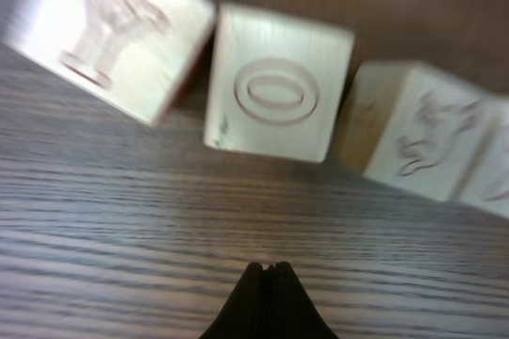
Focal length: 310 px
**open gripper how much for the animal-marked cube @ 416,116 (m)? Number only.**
0.038

